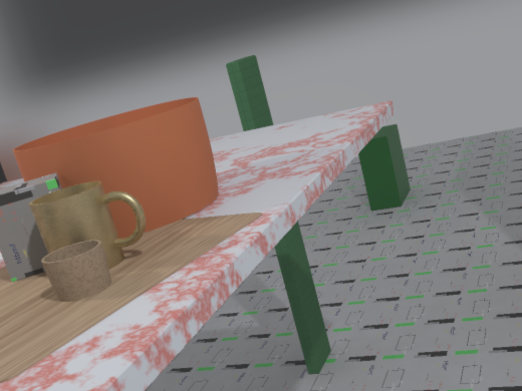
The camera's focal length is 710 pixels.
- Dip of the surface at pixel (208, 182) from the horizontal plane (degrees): 83
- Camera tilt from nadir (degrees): 78
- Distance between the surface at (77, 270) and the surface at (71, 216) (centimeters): 8
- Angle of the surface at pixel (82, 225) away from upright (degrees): 1
